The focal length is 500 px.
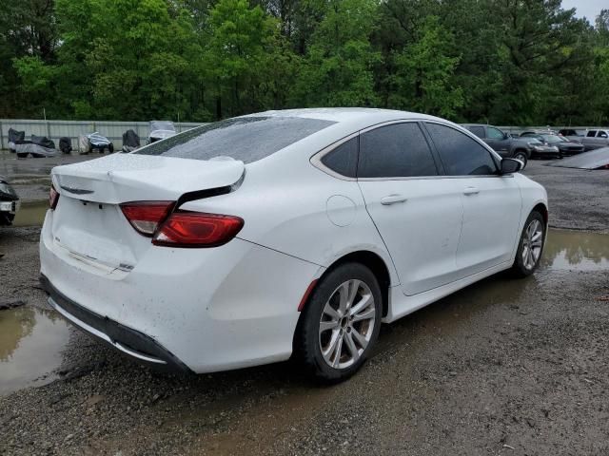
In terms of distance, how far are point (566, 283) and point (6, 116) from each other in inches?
1838

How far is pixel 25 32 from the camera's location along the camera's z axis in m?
43.4

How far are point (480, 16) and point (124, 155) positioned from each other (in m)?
46.7

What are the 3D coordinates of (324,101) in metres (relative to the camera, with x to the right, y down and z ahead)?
(1.47, -9.58, 37.97)

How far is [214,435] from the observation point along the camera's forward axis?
8.14 feet

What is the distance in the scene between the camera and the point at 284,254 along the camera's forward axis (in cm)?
250

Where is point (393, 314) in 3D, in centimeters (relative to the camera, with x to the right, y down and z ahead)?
(57, 56, 325)

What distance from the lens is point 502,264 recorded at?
4.46 m

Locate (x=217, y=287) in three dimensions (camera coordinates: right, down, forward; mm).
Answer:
(-396, 271, 2291)

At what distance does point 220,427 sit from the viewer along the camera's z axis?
2553 millimetres

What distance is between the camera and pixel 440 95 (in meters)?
39.5

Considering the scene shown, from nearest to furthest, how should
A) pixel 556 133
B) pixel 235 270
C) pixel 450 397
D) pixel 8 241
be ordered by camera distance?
1. pixel 235 270
2. pixel 450 397
3. pixel 8 241
4. pixel 556 133

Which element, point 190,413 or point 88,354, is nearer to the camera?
point 190,413

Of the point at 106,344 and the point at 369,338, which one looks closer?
the point at 106,344

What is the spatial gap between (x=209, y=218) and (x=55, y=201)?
50.9 inches

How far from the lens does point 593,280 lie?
16.7 feet

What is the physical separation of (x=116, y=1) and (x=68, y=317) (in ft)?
129

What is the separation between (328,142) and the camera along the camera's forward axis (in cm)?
298

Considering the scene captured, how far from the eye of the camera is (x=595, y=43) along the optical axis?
66688 millimetres

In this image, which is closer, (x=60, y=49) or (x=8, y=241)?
(x=8, y=241)

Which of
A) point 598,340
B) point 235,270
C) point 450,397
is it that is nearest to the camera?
point 235,270

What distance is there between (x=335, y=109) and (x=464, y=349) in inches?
76.8

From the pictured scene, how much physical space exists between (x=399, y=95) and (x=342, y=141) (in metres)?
40.1
